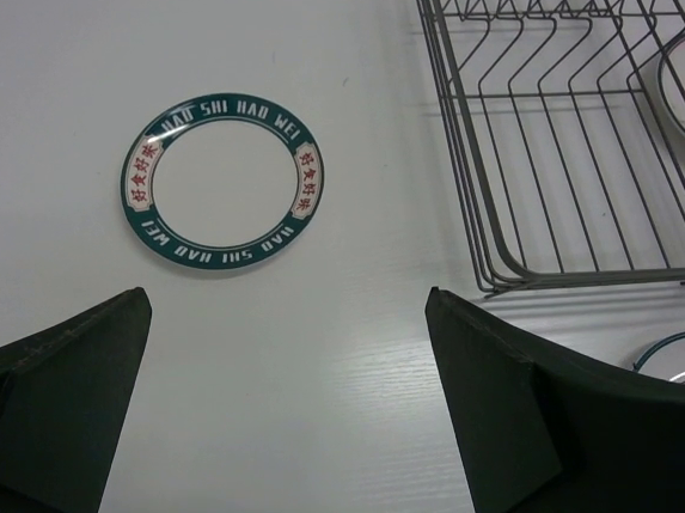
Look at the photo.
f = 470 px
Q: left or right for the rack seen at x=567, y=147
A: Right
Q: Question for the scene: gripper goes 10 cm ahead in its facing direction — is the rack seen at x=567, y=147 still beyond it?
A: Yes
